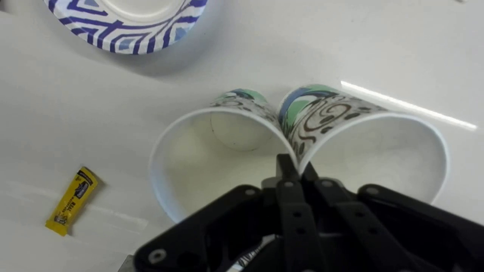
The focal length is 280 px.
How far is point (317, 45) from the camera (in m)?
0.249
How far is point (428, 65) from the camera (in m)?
0.248
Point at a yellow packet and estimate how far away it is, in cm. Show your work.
Location: (71, 201)
Edge pixels: (63, 195), (82, 207)
Apparent size = √((82 - 63)² + (207 - 195)²) = 22 px
Real size ≈ 2.7 cm
Depth = focal length · real size / apparent size = 280 · 2.7 / 22 = 34.4 cm
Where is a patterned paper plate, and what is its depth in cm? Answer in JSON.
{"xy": [151, 36], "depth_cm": 22.8}
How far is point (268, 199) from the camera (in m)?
0.124
